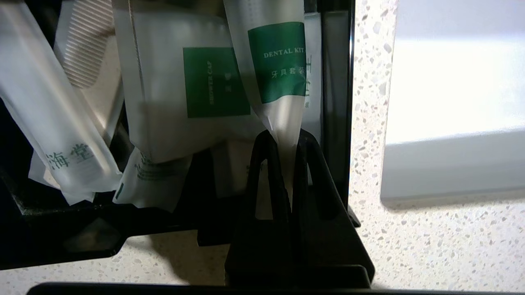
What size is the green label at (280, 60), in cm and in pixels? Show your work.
Physical span: about 2.7 cm
Edges: (275, 24), (286, 95)
Span in pixels = sqrt((286 - 275)^2 + (95 - 24)^2) = 72 px
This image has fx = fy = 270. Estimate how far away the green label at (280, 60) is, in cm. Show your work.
Depth = focal length * physical span / span in pixels = 270 * 2.7 / 72 = 10.1 cm
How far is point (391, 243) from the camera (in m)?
0.211
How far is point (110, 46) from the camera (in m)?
0.132
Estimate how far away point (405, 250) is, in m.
0.215
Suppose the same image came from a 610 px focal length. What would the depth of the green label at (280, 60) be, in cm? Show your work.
Depth = focal length * physical span / span in pixels = 610 * 2.7 / 72 = 22.9 cm
